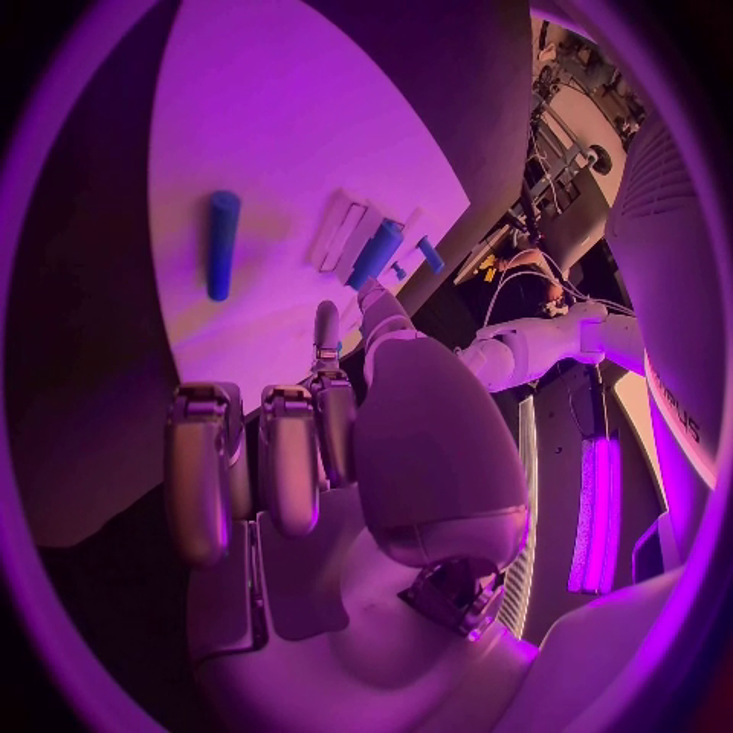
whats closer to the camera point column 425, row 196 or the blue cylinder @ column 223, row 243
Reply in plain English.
In this photo, of point column 425, row 196 and the blue cylinder @ column 223, row 243, the one closer to the camera is the blue cylinder @ column 223, row 243.
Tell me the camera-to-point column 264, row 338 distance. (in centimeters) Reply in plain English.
Point column 264, row 338 sits 19.7 cm from the camera.
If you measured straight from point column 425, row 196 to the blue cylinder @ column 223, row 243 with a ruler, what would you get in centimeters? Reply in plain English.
Measured in 3D, the distance from point column 425, row 196 to the blue cylinder @ column 223, row 243 is 19.8 cm.
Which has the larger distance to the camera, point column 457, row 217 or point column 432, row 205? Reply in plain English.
Comparing how far point column 457, row 217 and point column 432, row 205 are from the camera, the farther is point column 457, row 217.
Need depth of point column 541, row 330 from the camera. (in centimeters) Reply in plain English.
The estimated depth of point column 541, row 330 from the camera is 32.8 cm.
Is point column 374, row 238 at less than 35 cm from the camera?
Yes
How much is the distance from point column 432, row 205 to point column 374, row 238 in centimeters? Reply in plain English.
The distance from point column 432, row 205 to point column 374, row 238 is 11.6 cm.
